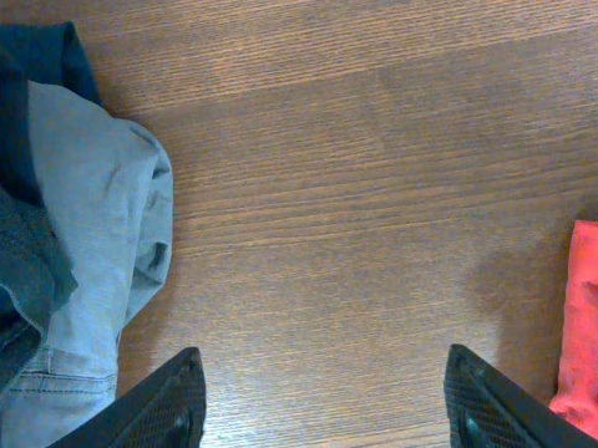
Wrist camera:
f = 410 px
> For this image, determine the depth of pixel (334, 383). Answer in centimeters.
Maybe 27.6 cm.
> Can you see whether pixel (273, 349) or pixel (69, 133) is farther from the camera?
Pixel (273, 349) is the more distant one.
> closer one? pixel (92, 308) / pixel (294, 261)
Closer: pixel (92, 308)
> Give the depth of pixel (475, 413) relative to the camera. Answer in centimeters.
7.5 cm from the camera.
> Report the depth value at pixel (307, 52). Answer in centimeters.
It's 26.3 cm away.
